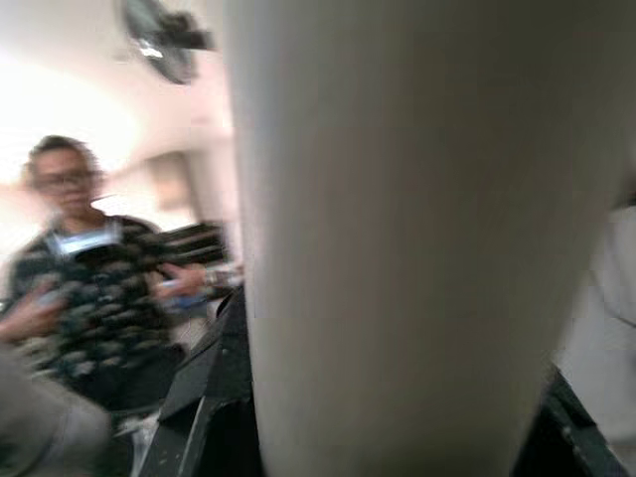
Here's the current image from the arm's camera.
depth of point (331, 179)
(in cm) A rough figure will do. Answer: Somewhere near 5 cm.
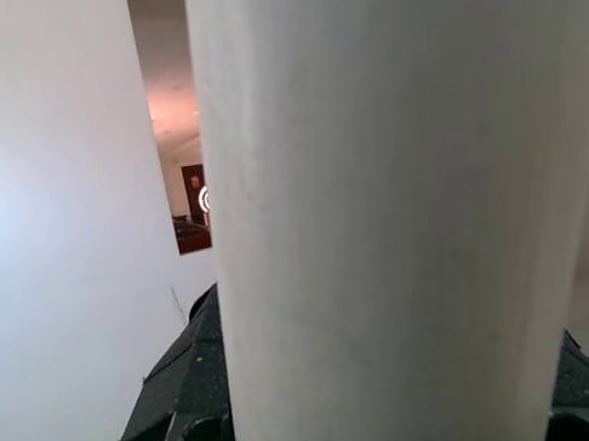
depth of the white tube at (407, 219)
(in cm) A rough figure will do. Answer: Somewhere near 5 cm.
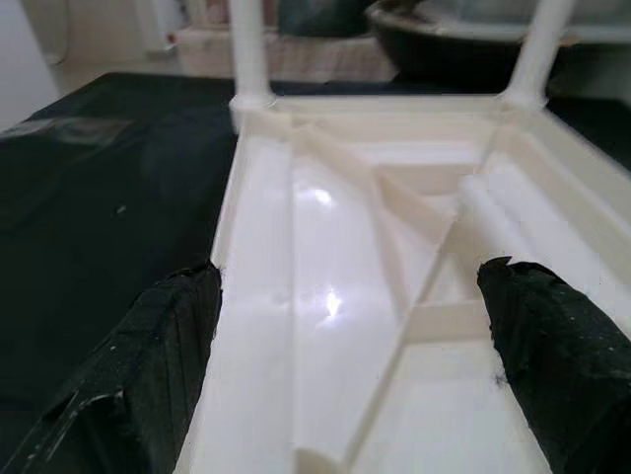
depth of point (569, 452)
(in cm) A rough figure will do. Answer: Somewhere near 7 cm.
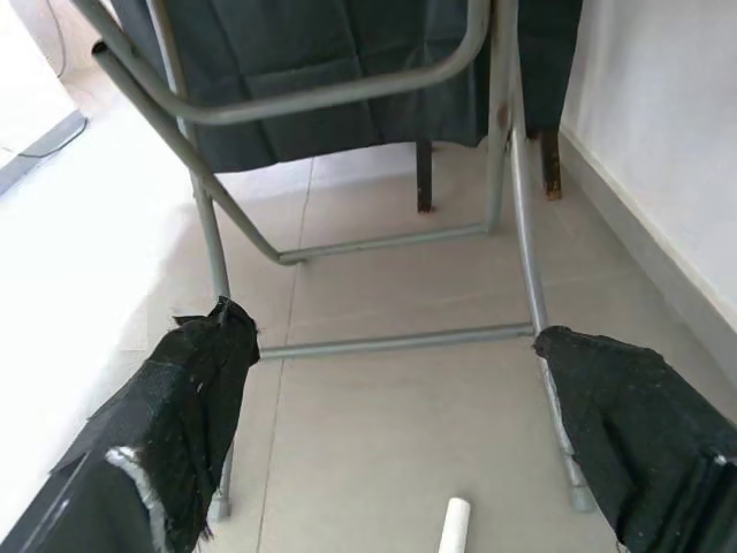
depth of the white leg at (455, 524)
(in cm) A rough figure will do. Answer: Somewhere near 56 cm.
